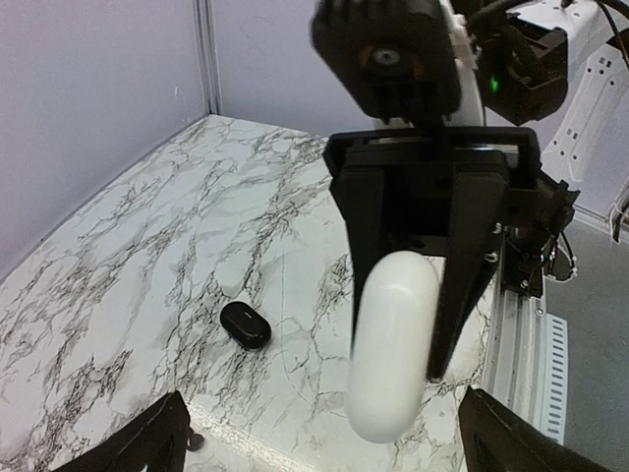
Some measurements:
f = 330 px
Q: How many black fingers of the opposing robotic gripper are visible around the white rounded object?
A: Two black fingers are visible around the white rounded object.
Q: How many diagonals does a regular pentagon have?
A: A regular pentagon has five diagonals.
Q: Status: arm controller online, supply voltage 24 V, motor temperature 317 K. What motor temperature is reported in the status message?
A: The reported motor temperature is 317 K.
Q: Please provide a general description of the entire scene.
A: A black robotic gripper holds a smooth, white, elongated object with rounded ends above a marble-patterned surface. A glossy black rounded object rests on the surface nearby, and plain pale walls stand in the background. Dark gripper parts are also visible along the lower edge of the view.
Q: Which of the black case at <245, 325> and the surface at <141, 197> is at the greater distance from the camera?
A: The surface at <141, 197>
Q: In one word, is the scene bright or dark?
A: Bright
